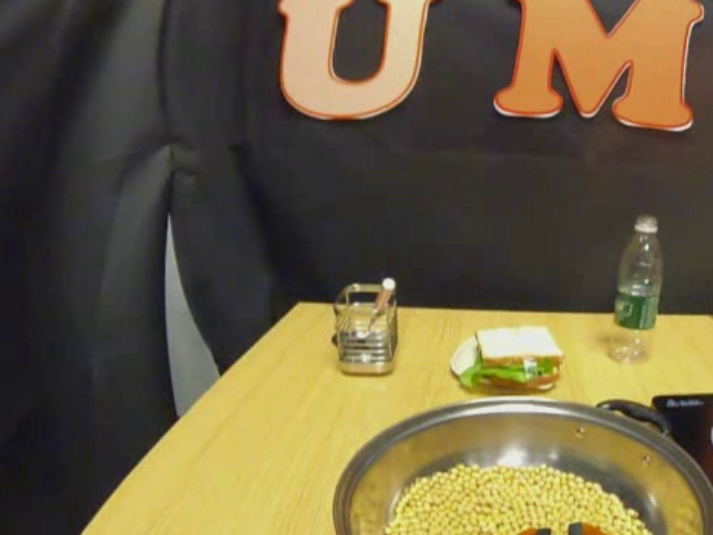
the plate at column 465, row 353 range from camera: 64.7 cm.
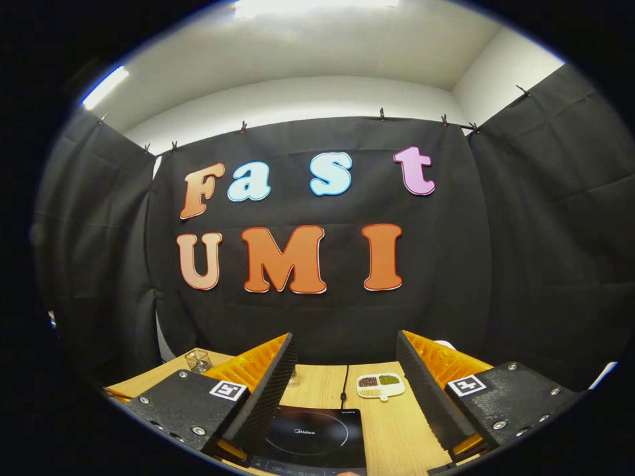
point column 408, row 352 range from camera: 11.1 cm.
